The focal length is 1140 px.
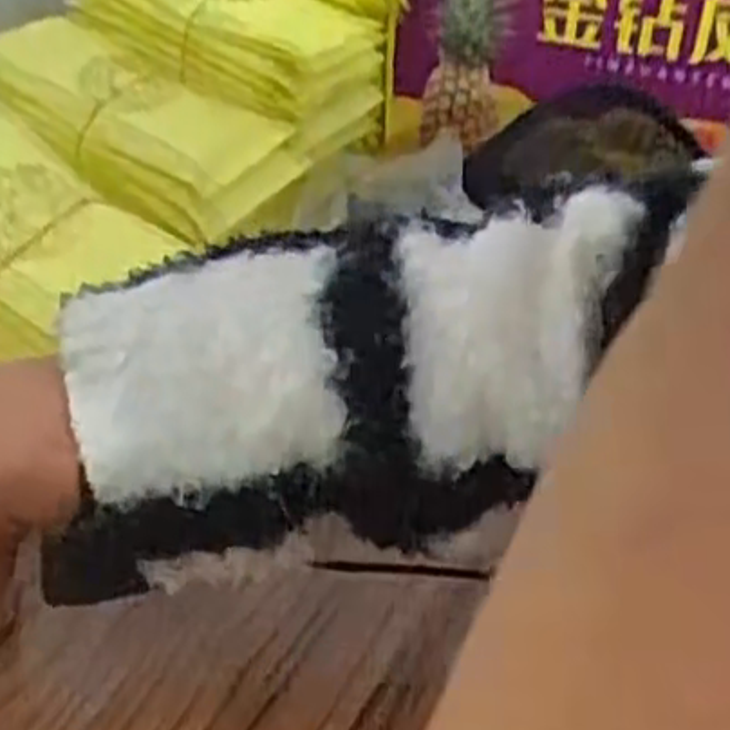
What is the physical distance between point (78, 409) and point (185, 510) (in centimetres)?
4.5

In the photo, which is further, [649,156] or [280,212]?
[649,156]

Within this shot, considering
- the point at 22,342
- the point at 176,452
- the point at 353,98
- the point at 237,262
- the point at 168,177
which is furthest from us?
the point at 353,98

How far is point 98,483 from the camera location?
33.9cm

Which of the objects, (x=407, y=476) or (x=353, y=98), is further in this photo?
(x=353, y=98)

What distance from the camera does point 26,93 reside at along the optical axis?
61.9 centimetres

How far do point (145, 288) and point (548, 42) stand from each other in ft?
1.392

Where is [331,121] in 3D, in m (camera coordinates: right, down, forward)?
(-0.020, -0.145, 0.686)

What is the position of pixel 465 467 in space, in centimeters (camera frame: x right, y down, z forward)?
(3.0, 3.1, 34.5)

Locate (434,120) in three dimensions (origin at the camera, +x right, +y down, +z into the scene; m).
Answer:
(0.045, -0.161, 0.761)

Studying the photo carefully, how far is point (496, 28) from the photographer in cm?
73.3

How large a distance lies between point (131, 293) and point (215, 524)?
0.084 m

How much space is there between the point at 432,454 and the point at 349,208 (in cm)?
31.8

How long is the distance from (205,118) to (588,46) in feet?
0.819

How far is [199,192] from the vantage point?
23.11 inches

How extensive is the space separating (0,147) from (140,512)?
28.7 cm

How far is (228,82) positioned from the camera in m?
0.641

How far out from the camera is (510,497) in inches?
13.89

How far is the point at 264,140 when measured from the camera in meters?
0.648

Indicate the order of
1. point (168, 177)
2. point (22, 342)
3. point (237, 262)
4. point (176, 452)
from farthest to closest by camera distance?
point (168, 177), point (22, 342), point (237, 262), point (176, 452)

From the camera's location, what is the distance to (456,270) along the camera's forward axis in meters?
0.350

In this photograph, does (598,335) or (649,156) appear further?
(649,156)

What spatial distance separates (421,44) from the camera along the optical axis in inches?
29.69
